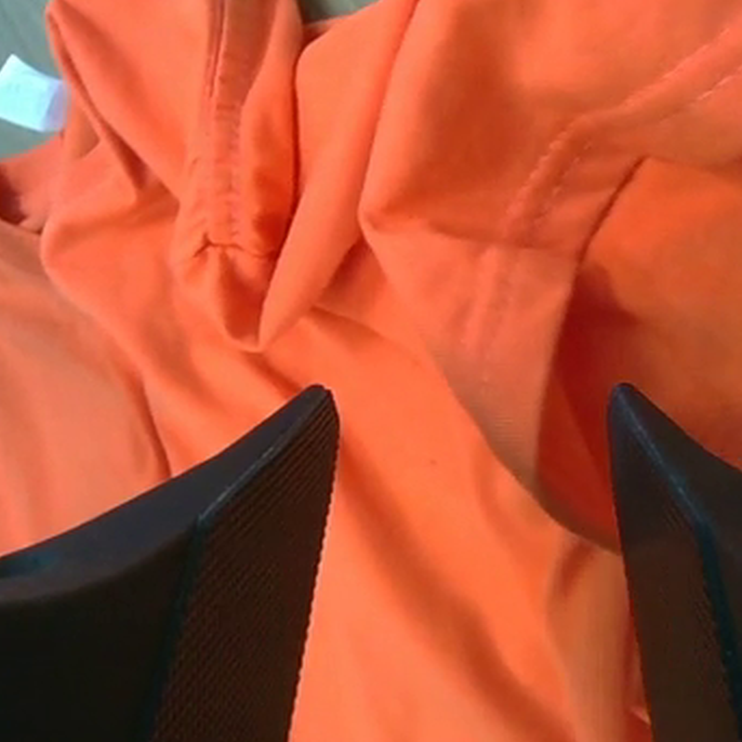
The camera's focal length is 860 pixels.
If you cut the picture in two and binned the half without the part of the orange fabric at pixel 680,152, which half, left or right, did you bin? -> left
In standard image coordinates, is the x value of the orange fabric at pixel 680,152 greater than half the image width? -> yes
